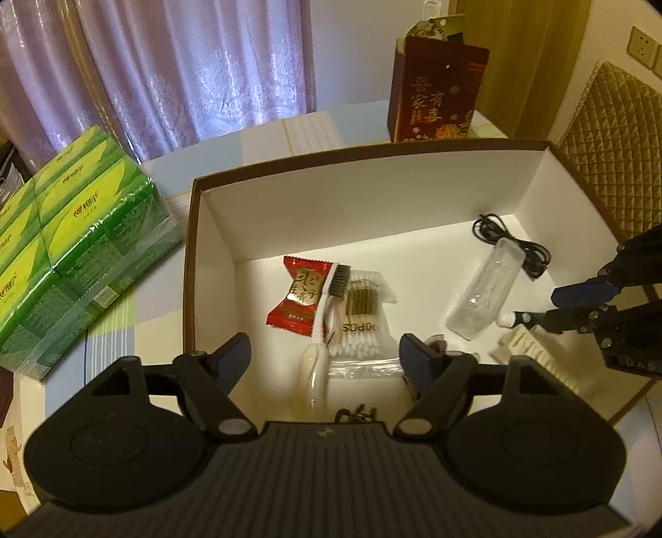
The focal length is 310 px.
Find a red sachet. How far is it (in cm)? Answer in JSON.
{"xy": [295, 313], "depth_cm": 25.3}
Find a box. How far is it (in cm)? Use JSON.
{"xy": [405, 226], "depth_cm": 30.9}
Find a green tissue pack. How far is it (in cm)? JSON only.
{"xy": [95, 230], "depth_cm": 22.2}
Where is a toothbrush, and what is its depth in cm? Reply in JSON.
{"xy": [311, 393], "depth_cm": 22.8}
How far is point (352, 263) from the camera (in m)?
0.300
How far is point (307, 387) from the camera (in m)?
0.231
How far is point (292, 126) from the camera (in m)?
0.441
